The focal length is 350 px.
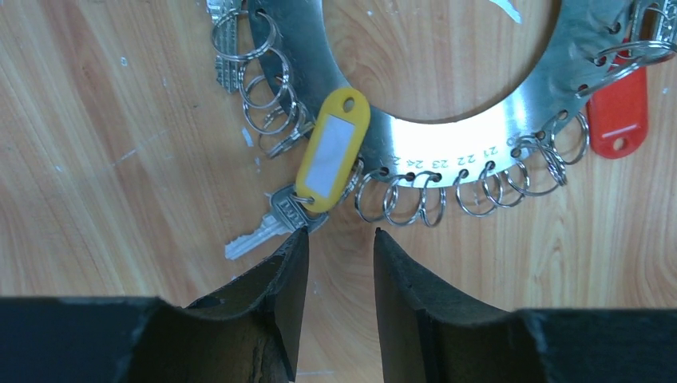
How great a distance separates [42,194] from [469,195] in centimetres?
18.9

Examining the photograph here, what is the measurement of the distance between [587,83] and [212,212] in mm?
165

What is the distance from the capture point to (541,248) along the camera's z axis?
6.50 inches

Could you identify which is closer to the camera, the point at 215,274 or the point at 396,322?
the point at 396,322

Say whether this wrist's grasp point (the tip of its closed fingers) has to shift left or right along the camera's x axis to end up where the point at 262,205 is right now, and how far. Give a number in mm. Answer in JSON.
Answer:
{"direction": "left", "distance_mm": 35}

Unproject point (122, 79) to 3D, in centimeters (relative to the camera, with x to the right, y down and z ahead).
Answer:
(-8.8, -4.6, 13.5)

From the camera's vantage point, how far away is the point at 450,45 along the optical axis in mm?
133

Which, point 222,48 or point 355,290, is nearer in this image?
point 222,48

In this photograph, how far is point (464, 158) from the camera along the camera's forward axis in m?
0.145

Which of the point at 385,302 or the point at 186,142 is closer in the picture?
the point at 385,302

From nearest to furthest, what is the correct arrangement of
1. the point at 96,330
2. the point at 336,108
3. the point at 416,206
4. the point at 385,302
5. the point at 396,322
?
the point at 96,330 < the point at 396,322 < the point at 385,302 < the point at 336,108 < the point at 416,206

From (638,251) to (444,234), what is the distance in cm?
9.8

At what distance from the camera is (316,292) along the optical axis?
0.562 feet

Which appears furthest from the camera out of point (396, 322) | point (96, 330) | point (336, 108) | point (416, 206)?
point (416, 206)

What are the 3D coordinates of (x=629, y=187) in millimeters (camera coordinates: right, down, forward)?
(129, -3, 155)

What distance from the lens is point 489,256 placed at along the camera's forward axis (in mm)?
166

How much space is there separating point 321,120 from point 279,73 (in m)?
0.024

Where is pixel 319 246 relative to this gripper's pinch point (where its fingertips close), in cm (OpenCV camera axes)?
(-1.0, 0.7, 1.3)

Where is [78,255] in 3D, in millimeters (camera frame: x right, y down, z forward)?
(-126, 29, 162)

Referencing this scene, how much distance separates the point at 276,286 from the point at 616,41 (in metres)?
0.150

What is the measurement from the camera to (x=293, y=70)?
13.2cm

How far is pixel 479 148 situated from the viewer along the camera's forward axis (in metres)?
0.144

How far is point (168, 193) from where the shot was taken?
15.2cm

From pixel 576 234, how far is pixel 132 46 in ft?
0.683

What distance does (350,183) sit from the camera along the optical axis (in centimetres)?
14.8

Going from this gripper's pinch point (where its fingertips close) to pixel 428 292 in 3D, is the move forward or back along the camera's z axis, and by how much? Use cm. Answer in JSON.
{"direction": "back", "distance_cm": 6.6}

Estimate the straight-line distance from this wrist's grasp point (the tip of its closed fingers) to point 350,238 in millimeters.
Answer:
13
